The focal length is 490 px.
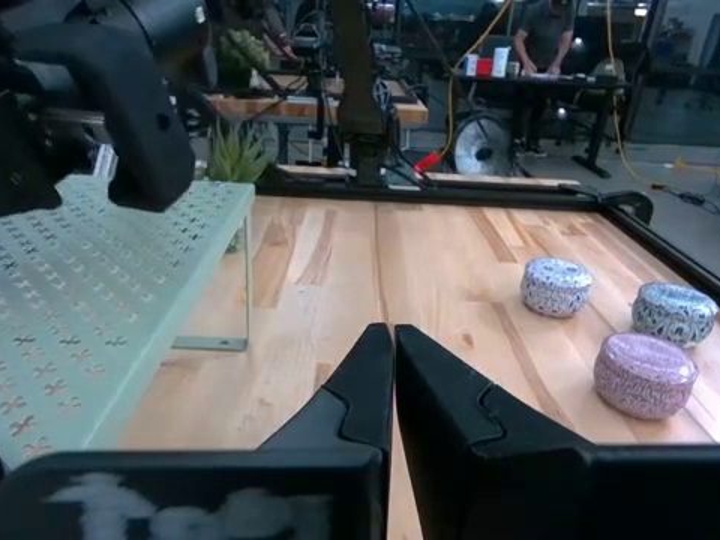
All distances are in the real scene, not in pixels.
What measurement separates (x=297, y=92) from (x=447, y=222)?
49.56 inches

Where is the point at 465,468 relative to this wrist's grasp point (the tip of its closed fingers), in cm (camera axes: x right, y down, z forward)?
(0.5, 0.8, -4.6)

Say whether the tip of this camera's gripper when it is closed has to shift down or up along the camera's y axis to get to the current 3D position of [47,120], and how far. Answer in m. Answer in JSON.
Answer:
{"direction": "up", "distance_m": 0.071}

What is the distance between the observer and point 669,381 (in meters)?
0.33

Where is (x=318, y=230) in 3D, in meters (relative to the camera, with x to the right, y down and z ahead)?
(-0.054, -0.052, 0.639)

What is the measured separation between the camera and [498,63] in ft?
12.73

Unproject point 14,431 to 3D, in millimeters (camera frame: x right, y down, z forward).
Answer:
(-94, 44, 131)

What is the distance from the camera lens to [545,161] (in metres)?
4.43

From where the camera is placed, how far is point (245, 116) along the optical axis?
1.68m

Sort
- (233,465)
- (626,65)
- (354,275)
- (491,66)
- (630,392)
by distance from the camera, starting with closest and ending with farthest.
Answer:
1. (233,465)
2. (630,392)
3. (354,275)
4. (491,66)
5. (626,65)

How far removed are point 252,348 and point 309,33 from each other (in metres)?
1.41

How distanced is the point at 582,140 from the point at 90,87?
520.5cm

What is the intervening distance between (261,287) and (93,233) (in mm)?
246

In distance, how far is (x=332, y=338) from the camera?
418mm

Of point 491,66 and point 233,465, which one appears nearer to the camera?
point 233,465

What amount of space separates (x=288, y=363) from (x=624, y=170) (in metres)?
4.70

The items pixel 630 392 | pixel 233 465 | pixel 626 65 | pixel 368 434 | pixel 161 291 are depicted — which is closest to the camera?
pixel 233 465

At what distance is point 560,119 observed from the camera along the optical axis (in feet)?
15.06

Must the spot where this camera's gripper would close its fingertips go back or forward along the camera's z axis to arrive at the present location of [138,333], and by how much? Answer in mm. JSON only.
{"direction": "forward", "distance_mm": 64}

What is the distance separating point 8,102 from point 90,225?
0.342 ft

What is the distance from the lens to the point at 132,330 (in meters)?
0.17

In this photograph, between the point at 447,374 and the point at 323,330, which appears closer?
the point at 447,374

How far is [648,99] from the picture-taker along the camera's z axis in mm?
4594

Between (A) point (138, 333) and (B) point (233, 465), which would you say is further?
(A) point (138, 333)

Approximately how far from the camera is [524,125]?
172.68 inches

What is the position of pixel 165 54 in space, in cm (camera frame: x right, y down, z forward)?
(-9.6, -10.6, 23.8)

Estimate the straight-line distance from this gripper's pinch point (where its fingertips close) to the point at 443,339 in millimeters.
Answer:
325
